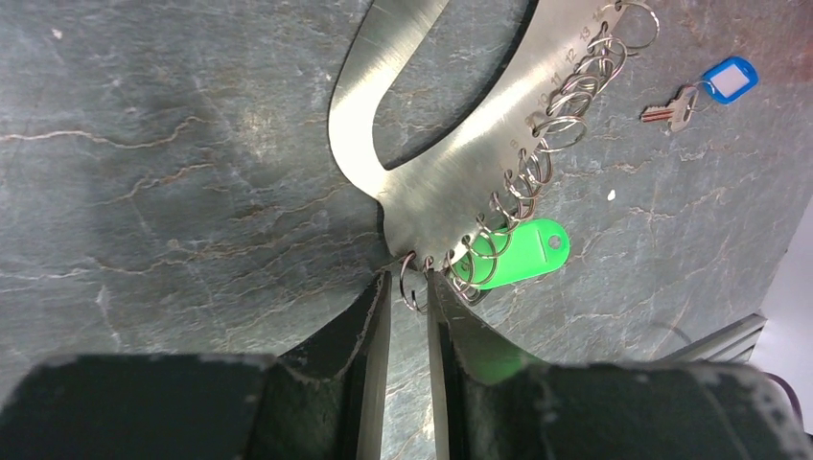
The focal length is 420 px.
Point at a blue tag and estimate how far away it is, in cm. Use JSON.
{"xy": [730, 80], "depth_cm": 24.1}
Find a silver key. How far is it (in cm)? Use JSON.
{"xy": [676, 114], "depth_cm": 23.2}
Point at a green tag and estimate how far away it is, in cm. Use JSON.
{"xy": [537, 251], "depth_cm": 16.8}
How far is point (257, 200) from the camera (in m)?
0.116
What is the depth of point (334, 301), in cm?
14.2
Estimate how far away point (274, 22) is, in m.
0.103
